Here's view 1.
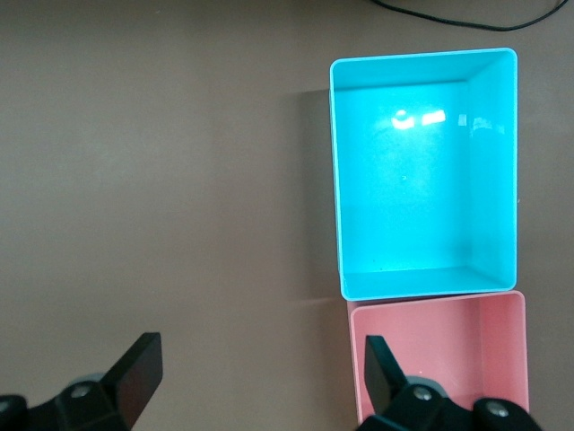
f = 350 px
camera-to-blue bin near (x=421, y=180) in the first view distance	0.554m
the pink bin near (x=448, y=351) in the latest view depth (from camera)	0.573m
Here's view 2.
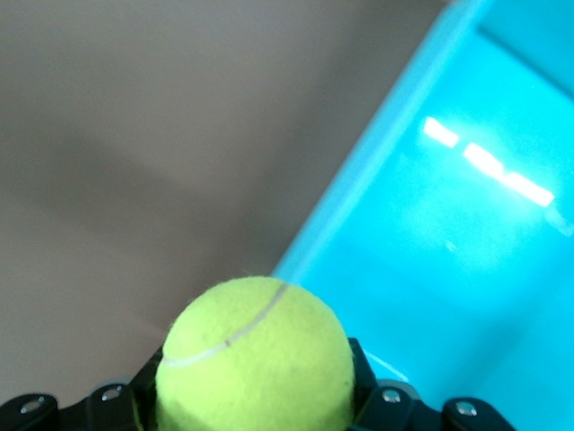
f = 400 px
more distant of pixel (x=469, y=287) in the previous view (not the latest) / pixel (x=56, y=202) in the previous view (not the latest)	pixel (x=56, y=202) in the previous view (not the latest)
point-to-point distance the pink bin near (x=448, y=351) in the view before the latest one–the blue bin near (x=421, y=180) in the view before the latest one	0.288m
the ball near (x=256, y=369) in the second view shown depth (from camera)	0.113m
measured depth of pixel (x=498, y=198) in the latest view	0.314m
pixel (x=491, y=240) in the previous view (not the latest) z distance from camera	0.514m
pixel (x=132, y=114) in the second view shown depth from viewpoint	0.291m
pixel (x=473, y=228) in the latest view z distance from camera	0.320m
